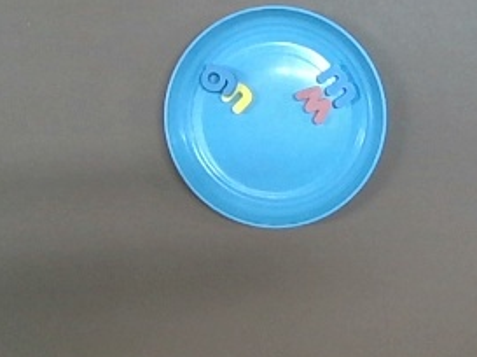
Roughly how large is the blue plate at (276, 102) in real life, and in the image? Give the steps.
True span ≈ 19.7 cm
Opposite edges: (165, 117), (387, 117)
Span in the image = 387 - 165 = 222 px
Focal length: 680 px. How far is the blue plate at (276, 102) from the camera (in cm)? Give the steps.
Distance from the camera = focal length · true span / span in the image = 680 · 19.7 / 222 = 60.3 cm
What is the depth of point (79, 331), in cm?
64.4
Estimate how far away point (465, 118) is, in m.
0.627
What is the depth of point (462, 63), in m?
0.621
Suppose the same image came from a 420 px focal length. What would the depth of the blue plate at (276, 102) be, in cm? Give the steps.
Distance from the camera = focal length · true span / span in the image = 420 · 19.7 / 222 = 37.3 cm
